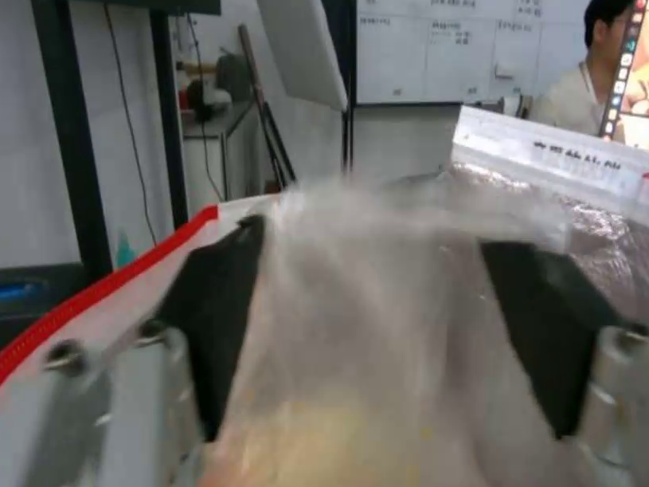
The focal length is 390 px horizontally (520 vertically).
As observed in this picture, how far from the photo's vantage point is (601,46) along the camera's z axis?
1.48 m

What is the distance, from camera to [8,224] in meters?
0.73

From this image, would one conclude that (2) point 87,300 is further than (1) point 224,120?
No

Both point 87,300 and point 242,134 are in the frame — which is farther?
point 242,134

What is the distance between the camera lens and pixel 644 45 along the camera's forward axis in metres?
0.93

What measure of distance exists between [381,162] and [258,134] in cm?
90.7

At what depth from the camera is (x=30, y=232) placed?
2.536ft

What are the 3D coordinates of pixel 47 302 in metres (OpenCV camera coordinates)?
(-0.401, 0.064, 0.592)

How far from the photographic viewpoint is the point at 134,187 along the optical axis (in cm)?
121.0

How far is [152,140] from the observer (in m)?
1.32

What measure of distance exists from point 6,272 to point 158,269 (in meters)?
0.60

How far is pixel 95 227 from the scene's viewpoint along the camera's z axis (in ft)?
2.68

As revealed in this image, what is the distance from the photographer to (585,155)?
0.725ft

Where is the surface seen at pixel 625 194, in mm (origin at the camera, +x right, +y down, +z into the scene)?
(165, -20, 205)

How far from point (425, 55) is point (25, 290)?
2.50 m

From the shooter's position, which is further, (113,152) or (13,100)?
(113,152)

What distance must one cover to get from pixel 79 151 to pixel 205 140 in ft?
3.45

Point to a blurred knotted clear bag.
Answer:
(359,338)
